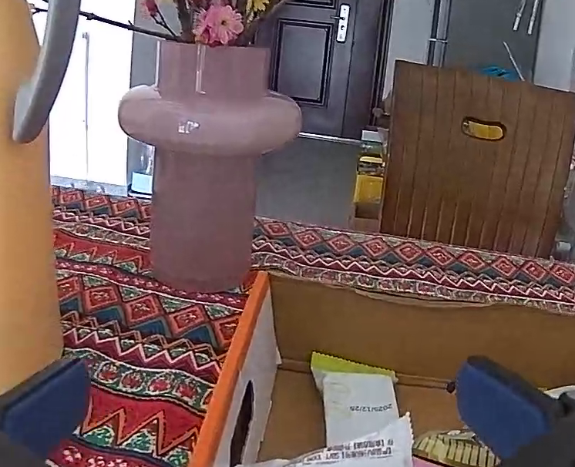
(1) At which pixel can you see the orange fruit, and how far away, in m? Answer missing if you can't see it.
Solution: missing
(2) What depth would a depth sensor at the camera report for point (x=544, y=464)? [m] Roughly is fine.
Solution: around 0.07 meters
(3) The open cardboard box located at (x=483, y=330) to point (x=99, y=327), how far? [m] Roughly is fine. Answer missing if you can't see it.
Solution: around 0.26 meters
